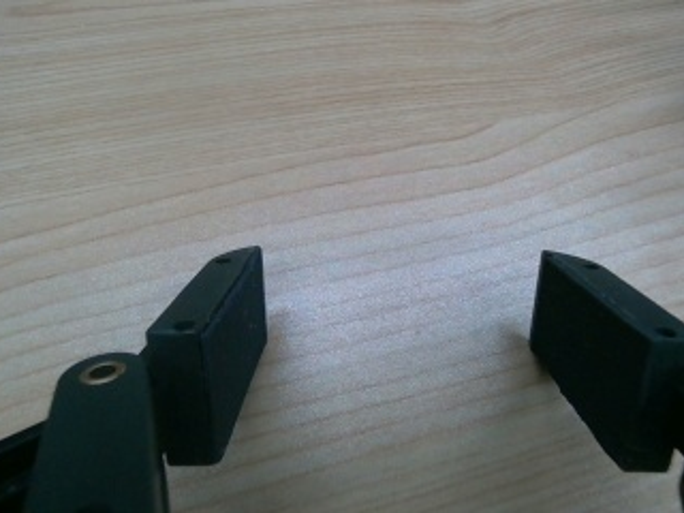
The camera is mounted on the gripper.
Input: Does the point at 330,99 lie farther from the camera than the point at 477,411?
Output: Yes.
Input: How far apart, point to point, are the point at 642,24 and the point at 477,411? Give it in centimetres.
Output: 15.7 cm.
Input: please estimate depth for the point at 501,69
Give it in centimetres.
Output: 15.4 cm.
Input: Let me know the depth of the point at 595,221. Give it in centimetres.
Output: 12.4 cm.
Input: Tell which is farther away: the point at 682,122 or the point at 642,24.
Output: The point at 642,24.
